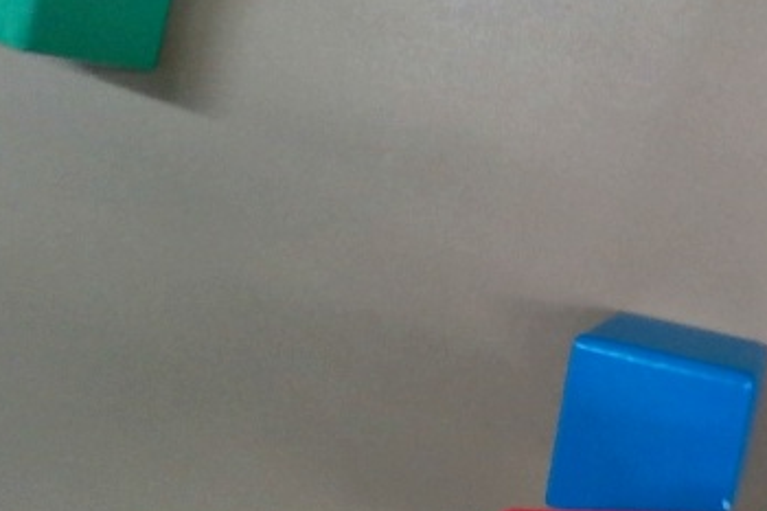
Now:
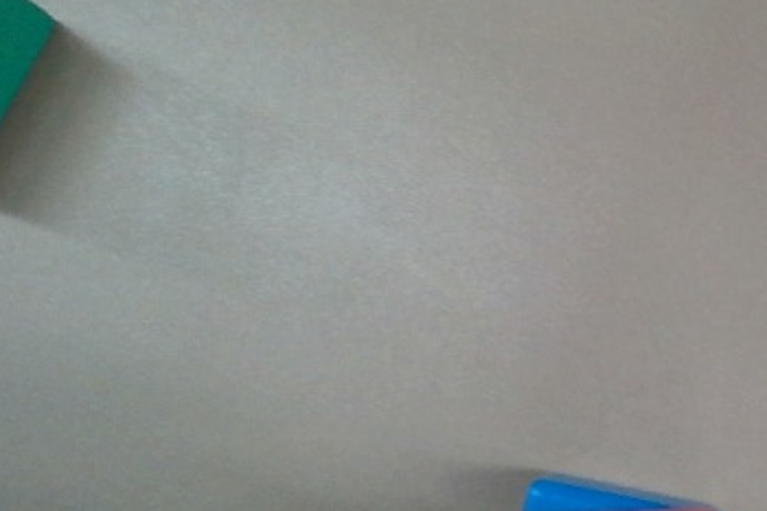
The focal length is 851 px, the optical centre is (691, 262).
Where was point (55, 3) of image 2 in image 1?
out of view
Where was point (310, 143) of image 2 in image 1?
[394, 24]
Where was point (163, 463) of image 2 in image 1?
[326, 304]
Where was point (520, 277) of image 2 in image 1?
[584, 135]
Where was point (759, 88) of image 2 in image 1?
out of view
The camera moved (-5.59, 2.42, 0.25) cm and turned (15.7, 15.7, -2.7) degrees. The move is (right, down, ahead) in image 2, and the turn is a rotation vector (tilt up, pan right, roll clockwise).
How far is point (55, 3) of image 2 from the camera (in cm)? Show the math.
Match in image 1: out of view, so can't triangulate
Estimated depth ≈ 25.0 cm
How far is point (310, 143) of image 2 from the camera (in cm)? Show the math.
Match in image 1: (394, 24)
Lens distortion: small
With the camera's turn undone = (394, 24) rotated by (-15.7, -15.7, 2.7) degrees = (124, 227)
Disparity in x = 124 - 310 = -186 px
Pixels from centre = 124 - 691 = -567 px
Depth = (focal length * move right - pixels from centre * move ahead) / disparity = (851 * (-5.59) - (-567) * 0.25) / (-186) = (-4757.09 - (-141.75)) / (-186) = -4615.34 / (-186) = 24.8 cm
